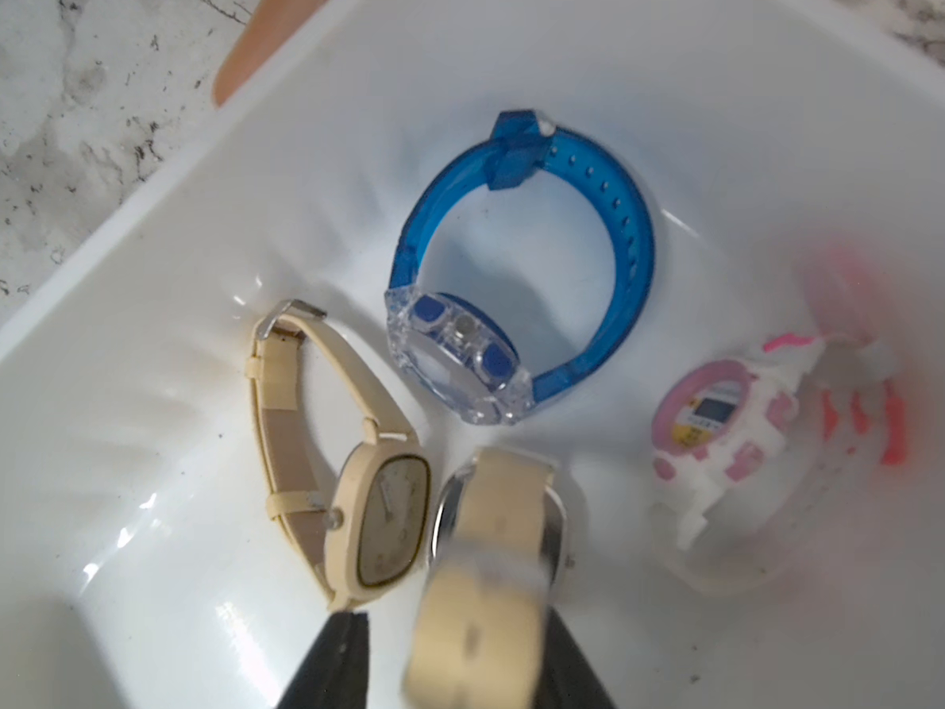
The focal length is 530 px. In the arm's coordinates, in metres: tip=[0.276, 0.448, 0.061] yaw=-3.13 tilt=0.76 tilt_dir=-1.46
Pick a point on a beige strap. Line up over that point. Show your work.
Beige strap: pixel (292, 504)
Going straight down, the gripper lands at: (443, 605)
Offset right in the picture ≈ -0.037 m
Offset up in the picture ≈ 0.022 m
Picture right, in the arm's axes = (cos(yaw), sin(yaw)) = (cos(-3.13), sin(-3.13)) = (-1.000, -0.012)
Picture up, in the arm's axes = (-sin(yaw), cos(yaw)) = (0.012, -1.000)
Move = offset right × picture right + offset up × picture up = -0.037 × (-1.000, -0.012) + 0.022 × (0.012, -1.000) = (0.037, -0.022) m
Target = tip + move = (0.276, 0.448) + (0.037, -0.022) = (0.313, 0.426) m
Length of the move = √(0.037² + (-0.022)²) = 0.043 m
Lined up before the move (within 0.02 m)? 0.043 ≥ 0.02, so no
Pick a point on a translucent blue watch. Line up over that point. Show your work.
Translucent blue watch: pixel (451, 345)
Going straight down, the gripper lands at: (443, 605)
Offset right in the picture ≈ 0.005 m
Offset up in the picture ≈ 0.054 m
Picture right, in the arm's axes = (cos(yaw), sin(yaw)) = (cos(-3.13), sin(-3.13)) = (-1.000, -0.012)
Picture up, in the arm's axes = (-sin(yaw), cos(yaw)) = (0.012, -1.000)
Move = offset right × picture right + offset up × picture up = 0.005 × (-1.000, -0.012) + 0.054 × (0.012, -1.000) = (-0.004, -0.054) m
Target = tip + move = (0.276, 0.448) + (-0.004, -0.054) = (0.272, 0.394) m
Length of the move = √((-0.004)² + (-0.054)²) = 0.054 m
Lined up before the move (within 0.02 m)? 0.054 ≥ 0.02, so no
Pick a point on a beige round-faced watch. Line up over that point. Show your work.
Beige round-faced watch: pixel (356, 533)
Going straight down, the gripper lands at: (443, 605)
Offset right in the picture ≈ -0.017 m
Offset up in the picture ≈ 0.017 m
Picture right, in the arm's axes = (cos(yaw), sin(yaw)) = (cos(-3.13), sin(-3.13)) = (-1.000, -0.012)
Picture up, in the arm's axes = (-sin(yaw), cos(yaw)) = (0.012, -1.000)
Move = offset right × picture right + offset up × picture up = -0.017 × (-1.000, -0.012) + 0.017 × (0.012, -1.000) = (0.017, -0.017) m
Target = tip + move = (0.276, 0.448) + (0.017, -0.017) = (0.293, 0.431) m
Length of the move = √(0.017² + (-0.017)²) = 0.024 m
Lined up before the move (within 0.02 m)? 0.024 ≥ 0.02, so no
